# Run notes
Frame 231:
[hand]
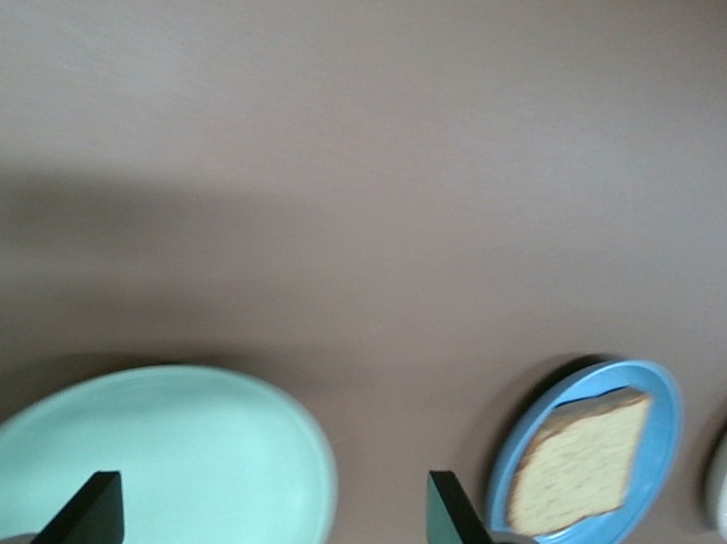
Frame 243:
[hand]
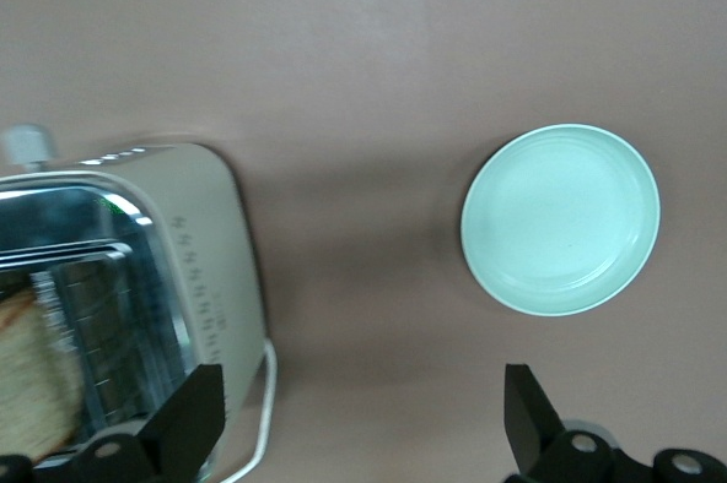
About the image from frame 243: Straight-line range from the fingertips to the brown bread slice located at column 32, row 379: 27.5 centimetres.
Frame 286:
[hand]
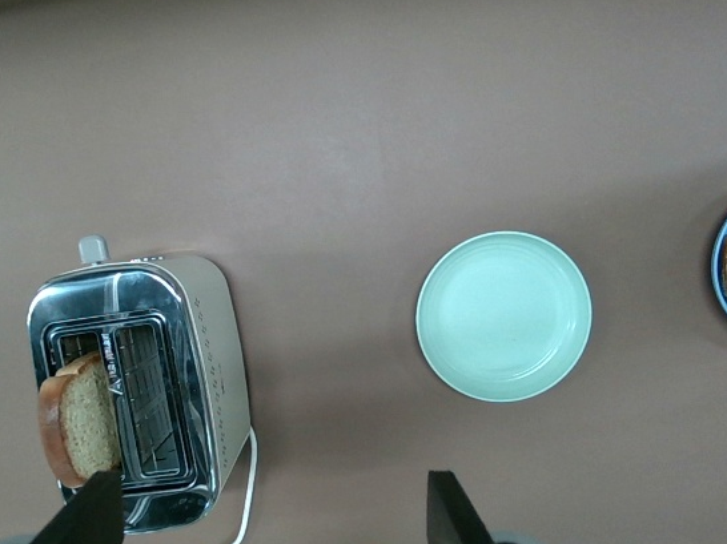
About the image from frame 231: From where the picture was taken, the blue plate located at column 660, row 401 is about 42.0 centimetres away.
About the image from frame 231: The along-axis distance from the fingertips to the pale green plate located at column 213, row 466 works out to 11.8 centimetres.
